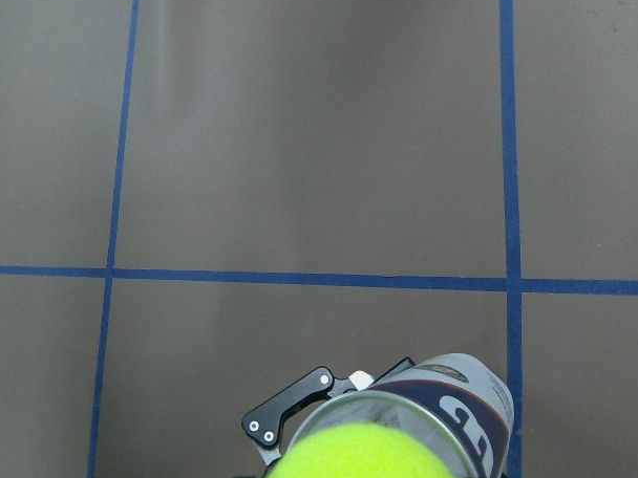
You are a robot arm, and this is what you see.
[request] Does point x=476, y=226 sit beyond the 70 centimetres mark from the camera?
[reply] Nope.
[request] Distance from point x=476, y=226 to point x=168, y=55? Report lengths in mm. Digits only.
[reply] 375
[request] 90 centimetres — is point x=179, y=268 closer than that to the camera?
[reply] Yep.
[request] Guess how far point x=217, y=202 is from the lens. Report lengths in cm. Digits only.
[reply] 47.4
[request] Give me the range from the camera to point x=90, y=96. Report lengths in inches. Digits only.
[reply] 22.3
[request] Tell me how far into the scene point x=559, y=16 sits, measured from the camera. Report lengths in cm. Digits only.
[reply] 36.7
